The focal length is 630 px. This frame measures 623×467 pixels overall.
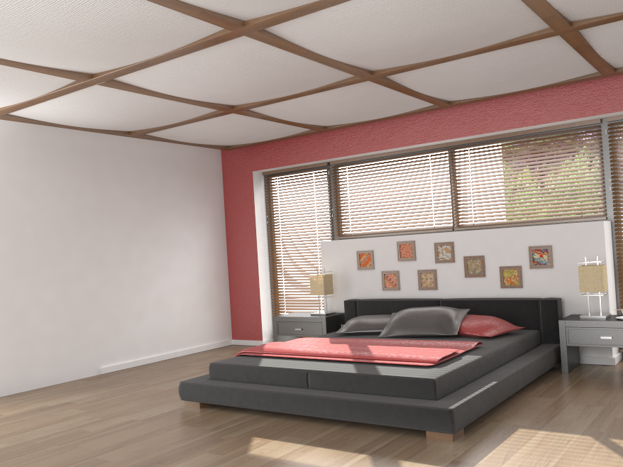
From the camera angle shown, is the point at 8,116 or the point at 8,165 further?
the point at 8,165

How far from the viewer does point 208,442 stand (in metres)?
3.73

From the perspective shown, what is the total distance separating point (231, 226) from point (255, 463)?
4.75 meters

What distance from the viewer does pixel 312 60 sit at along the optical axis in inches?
166

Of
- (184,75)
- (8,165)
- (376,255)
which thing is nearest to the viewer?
(184,75)

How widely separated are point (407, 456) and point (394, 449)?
0.14 metres

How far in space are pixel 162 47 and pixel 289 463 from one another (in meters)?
2.48

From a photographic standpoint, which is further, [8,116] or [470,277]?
[470,277]

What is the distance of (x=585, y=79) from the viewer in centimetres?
514

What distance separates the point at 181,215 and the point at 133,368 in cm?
182

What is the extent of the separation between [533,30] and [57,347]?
192 inches

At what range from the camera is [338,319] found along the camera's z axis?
21.4ft

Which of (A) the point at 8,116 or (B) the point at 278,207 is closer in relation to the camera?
(A) the point at 8,116

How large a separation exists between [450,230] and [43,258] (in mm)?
3918

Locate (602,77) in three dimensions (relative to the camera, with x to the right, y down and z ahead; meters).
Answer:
(2.36, -1.27, 5.08)

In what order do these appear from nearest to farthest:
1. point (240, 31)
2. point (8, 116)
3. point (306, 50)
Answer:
point (240, 31)
point (306, 50)
point (8, 116)

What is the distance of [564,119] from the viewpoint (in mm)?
5480

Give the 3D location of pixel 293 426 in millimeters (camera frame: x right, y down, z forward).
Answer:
(-114, 1217, 3961)

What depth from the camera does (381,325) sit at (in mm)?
5647

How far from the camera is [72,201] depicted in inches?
243

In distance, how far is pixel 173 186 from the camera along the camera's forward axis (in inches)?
285

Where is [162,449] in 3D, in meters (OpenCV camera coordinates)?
(-0.86, 1.25, 3.65)

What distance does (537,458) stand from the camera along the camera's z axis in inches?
121
